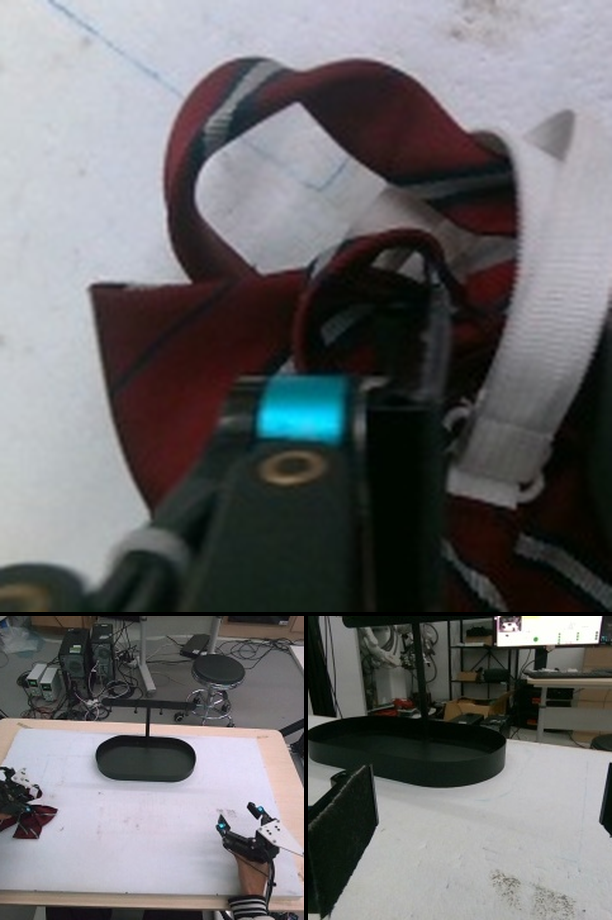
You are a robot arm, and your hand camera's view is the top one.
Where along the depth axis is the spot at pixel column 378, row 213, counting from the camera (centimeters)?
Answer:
10.5cm
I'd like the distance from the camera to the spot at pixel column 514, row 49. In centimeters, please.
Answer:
12.5cm
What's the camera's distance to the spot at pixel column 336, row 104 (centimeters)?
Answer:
9.7cm
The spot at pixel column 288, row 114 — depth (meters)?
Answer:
0.138m
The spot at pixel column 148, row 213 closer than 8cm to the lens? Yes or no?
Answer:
no
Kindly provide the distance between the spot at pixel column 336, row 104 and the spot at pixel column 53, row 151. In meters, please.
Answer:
0.079m
